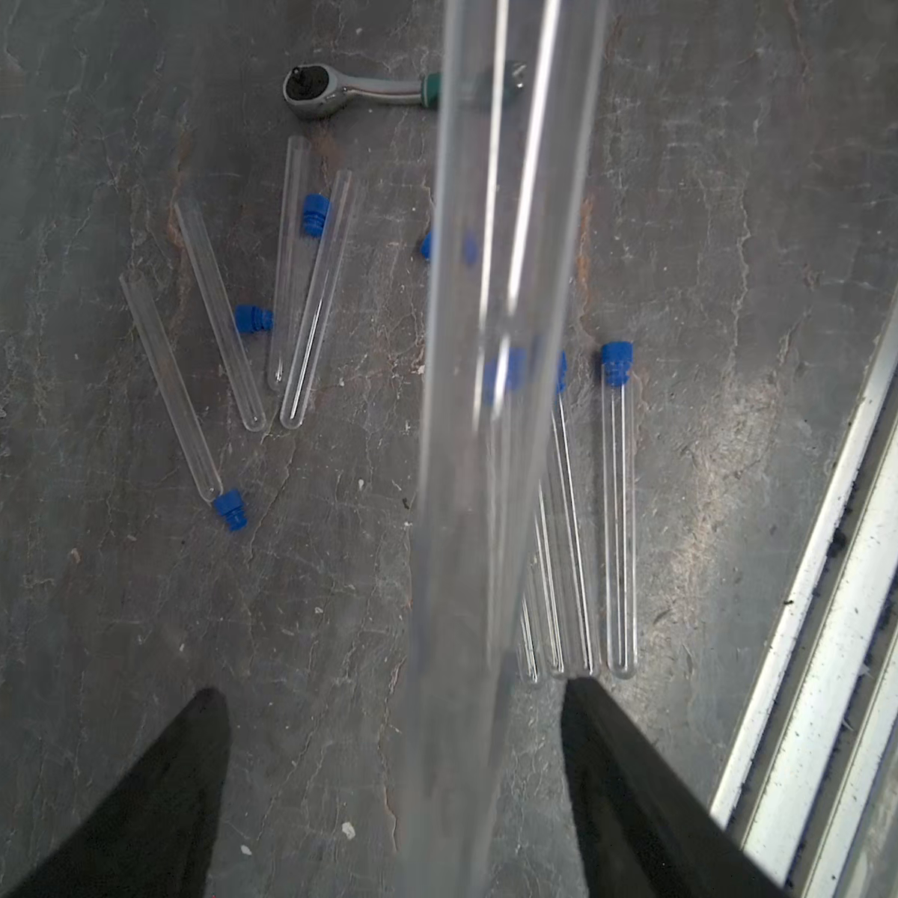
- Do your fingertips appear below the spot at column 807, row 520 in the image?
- Yes.
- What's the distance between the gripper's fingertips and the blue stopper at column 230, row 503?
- 0.216 meters in a straight line.
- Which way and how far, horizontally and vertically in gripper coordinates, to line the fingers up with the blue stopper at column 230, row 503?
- The gripper should go 0.092 meters left and 0.075 meters down.
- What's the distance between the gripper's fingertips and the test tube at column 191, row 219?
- 0.326 meters in a straight line.
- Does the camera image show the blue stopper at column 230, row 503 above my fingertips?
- Yes.
